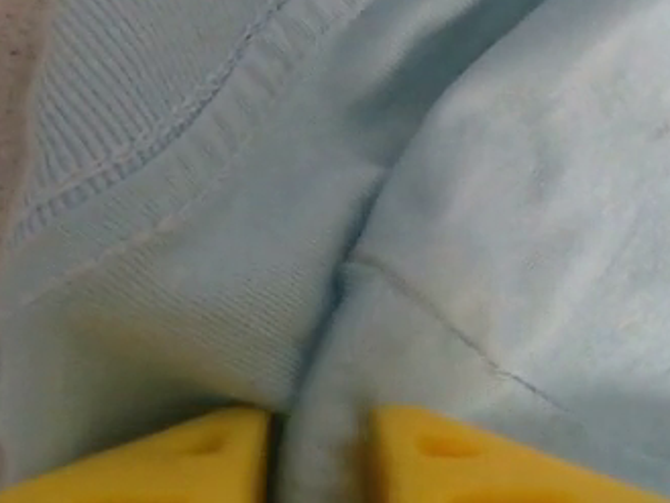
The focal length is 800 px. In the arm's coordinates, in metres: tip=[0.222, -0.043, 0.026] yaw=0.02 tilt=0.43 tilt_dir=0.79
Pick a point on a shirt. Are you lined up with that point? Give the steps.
Shirt: pixel (626, 129)
Going straight down, the gripper lands at: (320, 450)
Error right in the picture ≈ 0.042 m
Error up in the picture ≈ 0.035 m
Picture right, in the arm's axes = (cos(yaw), sin(yaw)) = (cos(0.02), sin(0.02)) = (1.000, 0.020)
Picture up, in the arm's axes = (-sin(yaw), cos(yaw)) = (-0.020, 1.000)
Move = error right × picture right + error up × picture up = 0.042 × (1.000, 0.020) + 0.035 × (-0.020, 1.000) = (0.041, 0.036) m
New position = tip + move = (0.222, -0.043) + (0.041, 0.036) = (0.263, -0.007) m
Distance to move = √(0.041² + 0.036²) = 0.055 m
Lined up (within 0.02 m)? 0.055 ≥ 0.02, so no
